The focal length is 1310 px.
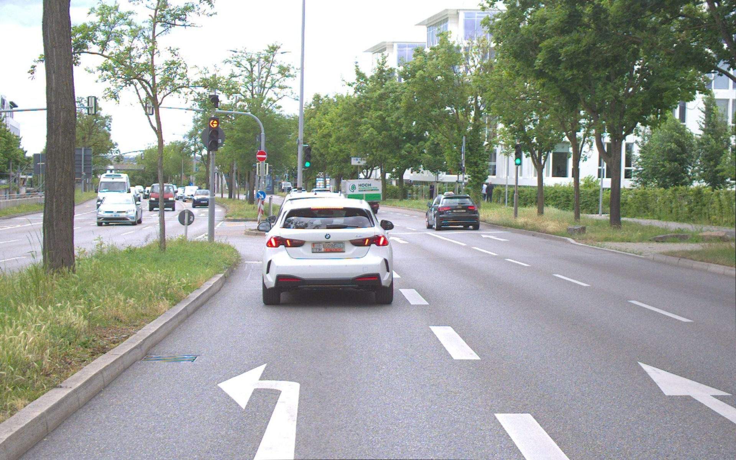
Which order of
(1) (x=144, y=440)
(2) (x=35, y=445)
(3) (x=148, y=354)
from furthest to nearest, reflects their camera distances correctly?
(3) (x=148, y=354)
(1) (x=144, y=440)
(2) (x=35, y=445)

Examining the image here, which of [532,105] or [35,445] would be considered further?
[532,105]

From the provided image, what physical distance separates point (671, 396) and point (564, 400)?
0.80 metres

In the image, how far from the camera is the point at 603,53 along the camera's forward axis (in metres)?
29.9

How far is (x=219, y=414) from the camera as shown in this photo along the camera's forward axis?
917cm

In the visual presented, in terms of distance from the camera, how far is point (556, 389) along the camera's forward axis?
408 inches

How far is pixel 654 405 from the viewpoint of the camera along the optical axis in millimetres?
9478

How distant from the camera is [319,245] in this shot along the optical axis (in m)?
17.3

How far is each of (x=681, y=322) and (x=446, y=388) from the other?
6.23 metres

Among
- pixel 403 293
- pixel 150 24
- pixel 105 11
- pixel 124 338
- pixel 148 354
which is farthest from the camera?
pixel 105 11

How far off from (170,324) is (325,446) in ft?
20.2

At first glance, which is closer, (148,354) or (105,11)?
(148,354)

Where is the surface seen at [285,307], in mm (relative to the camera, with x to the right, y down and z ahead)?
(-1091, 1112, 17847)

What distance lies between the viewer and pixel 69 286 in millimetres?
15424

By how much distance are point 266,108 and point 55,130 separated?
60.4m

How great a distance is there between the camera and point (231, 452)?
307 inches

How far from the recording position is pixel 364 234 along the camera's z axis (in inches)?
687

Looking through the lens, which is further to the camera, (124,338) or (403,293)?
(403,293)

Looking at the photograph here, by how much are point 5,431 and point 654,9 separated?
24.7 m

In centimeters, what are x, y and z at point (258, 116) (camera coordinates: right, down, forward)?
(-621, -627, 7626)

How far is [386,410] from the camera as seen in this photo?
9.42m

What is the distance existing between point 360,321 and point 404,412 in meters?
6.64

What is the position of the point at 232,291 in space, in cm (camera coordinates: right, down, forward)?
(-215, 105, 2113)
